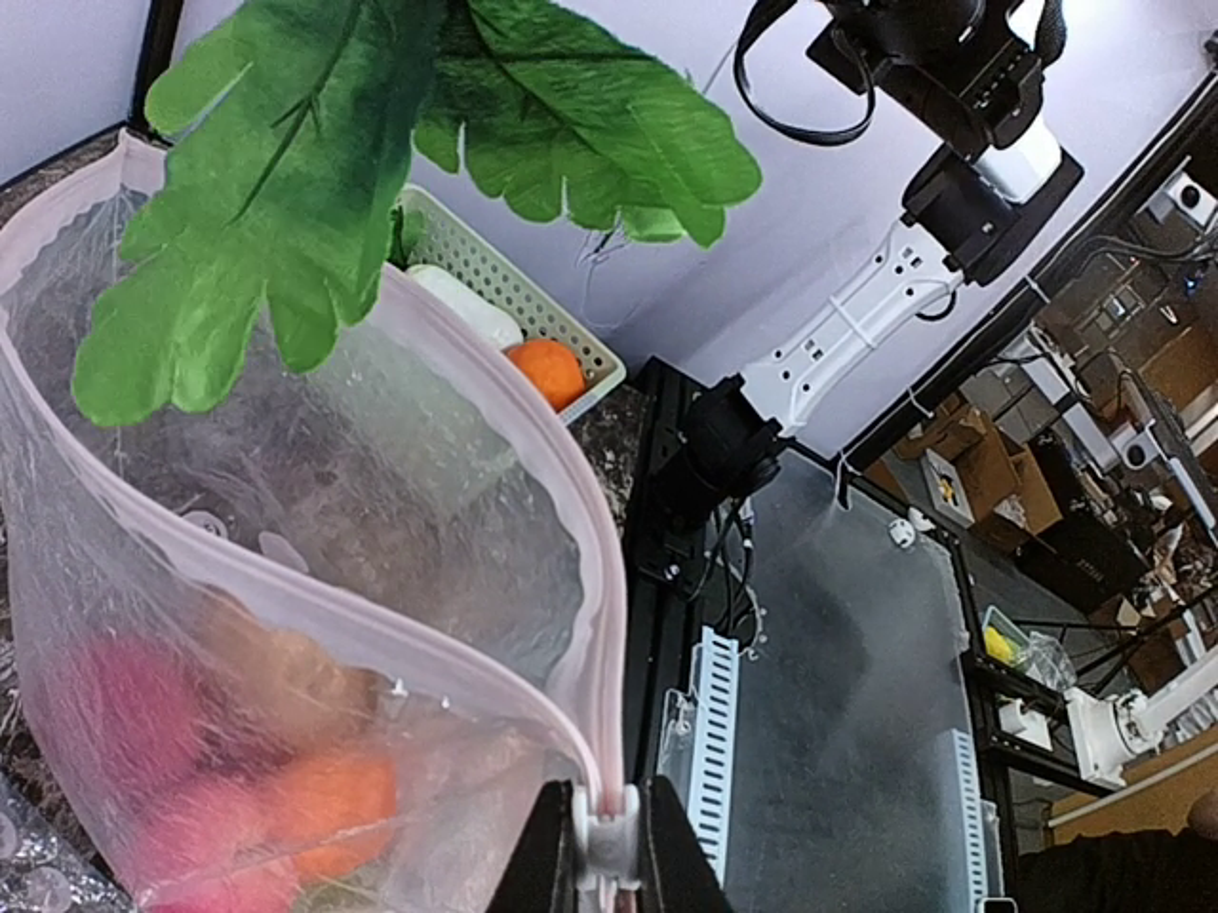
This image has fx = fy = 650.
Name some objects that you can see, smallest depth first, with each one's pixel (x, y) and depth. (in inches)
1. orange fruit: [550, 368], 21.7 in
2. white oval object: [495, 326], 22.7 in
3. light green plastic basket: [450, 244], 23.4 in
4. cardboard box: [1011, 501], 110.4 in
5. cardboard box: [956, 427], 114.9 in

